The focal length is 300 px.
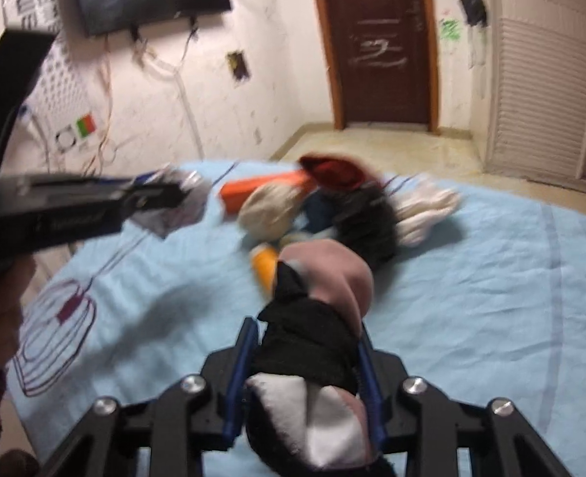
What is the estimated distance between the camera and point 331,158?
22.1 cm

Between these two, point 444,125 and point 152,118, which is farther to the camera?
point 444,125

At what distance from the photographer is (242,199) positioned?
28.6cm

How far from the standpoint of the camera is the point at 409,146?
206.8 centimetres

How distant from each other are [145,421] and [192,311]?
14.5cm

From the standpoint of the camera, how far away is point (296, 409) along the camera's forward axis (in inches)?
2.95

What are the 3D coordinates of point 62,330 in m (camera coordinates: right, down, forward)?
(-0.215, 0.080, 0.208)

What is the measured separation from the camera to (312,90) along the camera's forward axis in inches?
93.11

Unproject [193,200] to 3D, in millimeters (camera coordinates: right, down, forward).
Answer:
(-68, -27, 199)

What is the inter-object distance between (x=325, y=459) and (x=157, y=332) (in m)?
0.17

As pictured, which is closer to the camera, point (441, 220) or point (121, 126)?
point (441, 220)

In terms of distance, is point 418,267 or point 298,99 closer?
point 418,267

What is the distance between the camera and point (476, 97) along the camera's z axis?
5.579 ft

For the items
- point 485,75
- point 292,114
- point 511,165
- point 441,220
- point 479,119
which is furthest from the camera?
point 292,114

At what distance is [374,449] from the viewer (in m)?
0.07

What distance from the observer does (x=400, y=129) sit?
2.35 m

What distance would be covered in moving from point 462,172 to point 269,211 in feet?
6.18

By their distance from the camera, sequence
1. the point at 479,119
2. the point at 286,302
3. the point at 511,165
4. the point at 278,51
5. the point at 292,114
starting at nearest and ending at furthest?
1. the point at 286,302
2. the point at 511,165
3. the point at 479,119
4. the point at 278,51
5. the point at 292,114

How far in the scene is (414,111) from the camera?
2.19 m

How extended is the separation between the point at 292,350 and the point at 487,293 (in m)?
0.15

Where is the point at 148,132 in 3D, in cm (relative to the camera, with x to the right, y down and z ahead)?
(-60.6, -44.9, 110.0)

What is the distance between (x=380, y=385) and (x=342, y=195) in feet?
0.50

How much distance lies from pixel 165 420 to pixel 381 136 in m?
2.51
